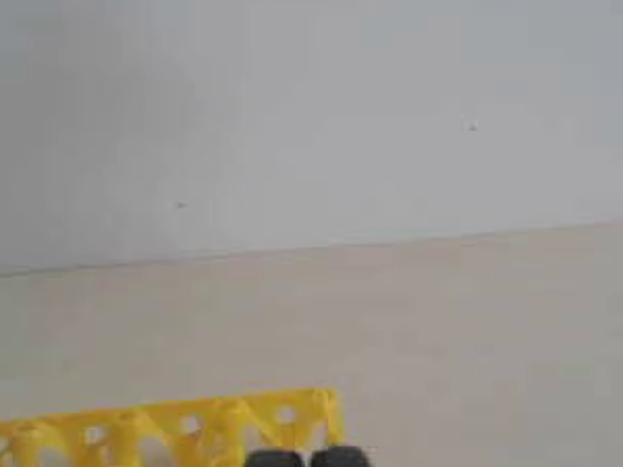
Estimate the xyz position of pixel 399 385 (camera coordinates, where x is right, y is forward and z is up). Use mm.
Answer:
(47, 550, -82)

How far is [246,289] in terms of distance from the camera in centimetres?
66.8

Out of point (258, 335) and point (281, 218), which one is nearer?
point (258, 335)

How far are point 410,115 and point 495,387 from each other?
217 millimetres

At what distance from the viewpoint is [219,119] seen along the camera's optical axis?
0.69m

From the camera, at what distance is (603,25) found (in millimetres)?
656

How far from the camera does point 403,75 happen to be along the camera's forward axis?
0.67 meters

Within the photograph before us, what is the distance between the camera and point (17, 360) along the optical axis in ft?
2.00

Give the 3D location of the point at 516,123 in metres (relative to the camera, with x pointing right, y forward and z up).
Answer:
(0.136, 0.685, 0.073)

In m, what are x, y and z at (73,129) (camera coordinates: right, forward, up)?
(-0.161, 0.692, 0.070)

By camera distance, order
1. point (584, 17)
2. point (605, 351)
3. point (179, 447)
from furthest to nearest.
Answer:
1. point (584, 17)
2. point (605, 351)
3. point (179, 447)

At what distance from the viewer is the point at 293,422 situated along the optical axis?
1.575 feet

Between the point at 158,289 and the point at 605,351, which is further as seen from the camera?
the point at 158,289

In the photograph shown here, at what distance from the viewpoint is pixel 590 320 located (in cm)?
59.7

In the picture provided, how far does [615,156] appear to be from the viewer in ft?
2.28

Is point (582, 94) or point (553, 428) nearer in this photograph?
point (553, 428)

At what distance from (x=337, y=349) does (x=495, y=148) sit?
0.20 metres

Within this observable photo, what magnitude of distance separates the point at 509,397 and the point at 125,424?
198 millimetres

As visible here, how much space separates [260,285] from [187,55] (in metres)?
0.16

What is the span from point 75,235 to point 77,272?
0.03 m

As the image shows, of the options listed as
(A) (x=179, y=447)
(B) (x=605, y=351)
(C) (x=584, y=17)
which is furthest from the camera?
(C) (x=584, y=17)

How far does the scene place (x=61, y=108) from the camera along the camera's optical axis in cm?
68.6

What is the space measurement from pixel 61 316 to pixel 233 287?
4.42 inches
